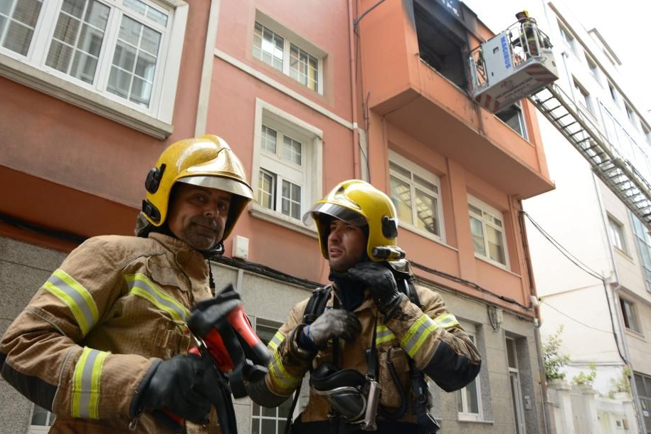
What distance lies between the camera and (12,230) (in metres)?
4.94

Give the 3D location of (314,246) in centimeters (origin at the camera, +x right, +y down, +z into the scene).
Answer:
(-17, 46, 766)

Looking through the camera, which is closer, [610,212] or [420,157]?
[420,157]

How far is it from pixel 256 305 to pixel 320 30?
5859mm

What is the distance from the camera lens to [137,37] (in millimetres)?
6411

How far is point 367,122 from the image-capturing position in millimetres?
9554

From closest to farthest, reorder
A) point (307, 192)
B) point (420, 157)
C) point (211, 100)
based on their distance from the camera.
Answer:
point (211, 100)
point (307, 192)
point (420, 157)

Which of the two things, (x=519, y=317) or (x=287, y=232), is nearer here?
(x=287, y=232)

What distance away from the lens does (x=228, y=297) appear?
1.77 m

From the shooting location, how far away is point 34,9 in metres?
5.52

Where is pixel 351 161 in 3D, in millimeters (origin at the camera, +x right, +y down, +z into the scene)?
(475, -1014, 8964)

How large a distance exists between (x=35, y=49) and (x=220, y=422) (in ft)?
17.0

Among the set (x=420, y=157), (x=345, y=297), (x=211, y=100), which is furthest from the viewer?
(x=420, y=157)

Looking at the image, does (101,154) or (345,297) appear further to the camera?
(101,154)

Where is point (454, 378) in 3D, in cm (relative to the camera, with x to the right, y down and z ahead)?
(69, 85, 262)

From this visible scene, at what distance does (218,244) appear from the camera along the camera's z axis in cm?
257

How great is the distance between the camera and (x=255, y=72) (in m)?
7.89

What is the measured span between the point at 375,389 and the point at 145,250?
1345mm

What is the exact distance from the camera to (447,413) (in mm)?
8595

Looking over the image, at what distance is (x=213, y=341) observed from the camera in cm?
172

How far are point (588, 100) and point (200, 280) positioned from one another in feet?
72.6

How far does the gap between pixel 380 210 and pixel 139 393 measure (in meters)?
2.04

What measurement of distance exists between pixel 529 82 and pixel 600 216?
875 cm
